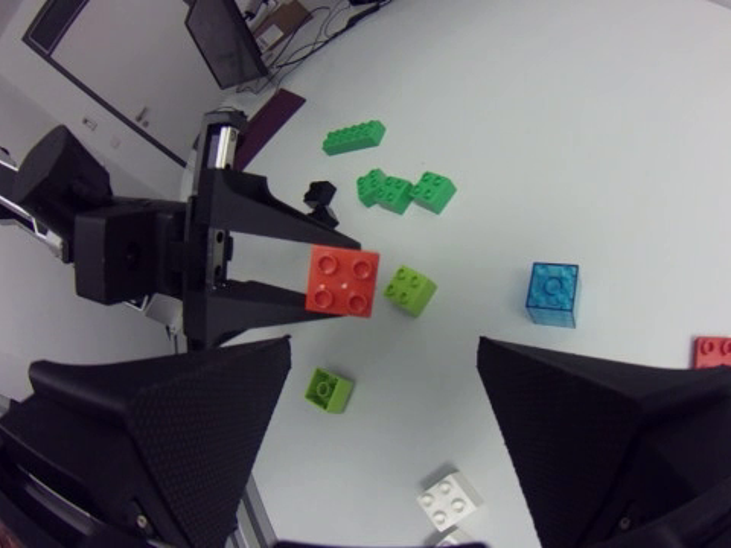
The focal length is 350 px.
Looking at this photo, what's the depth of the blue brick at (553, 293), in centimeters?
18.9 cm.
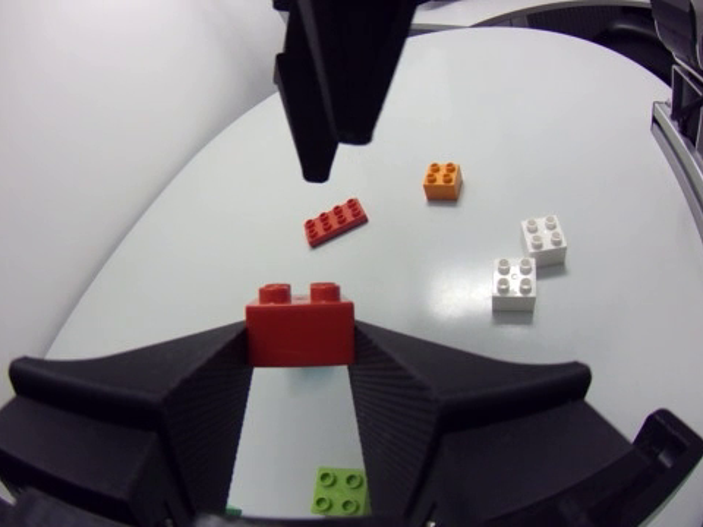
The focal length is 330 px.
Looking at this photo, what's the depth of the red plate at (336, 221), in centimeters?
32.9 cm.
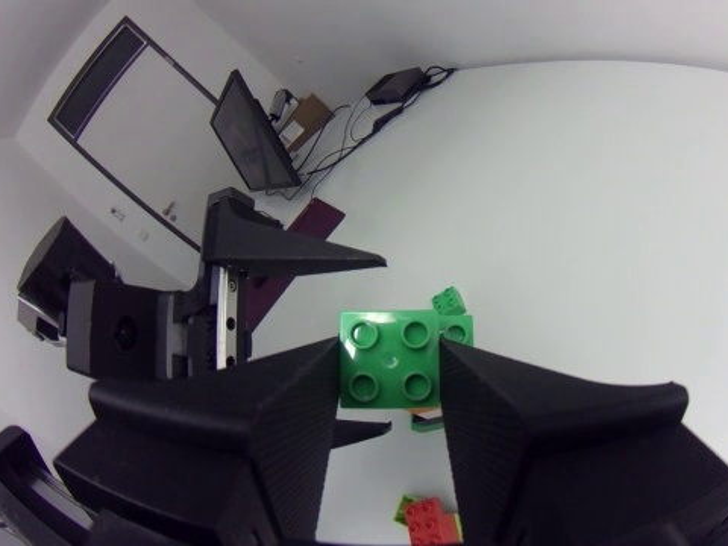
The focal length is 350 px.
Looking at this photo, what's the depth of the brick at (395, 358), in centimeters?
10.5 cm.
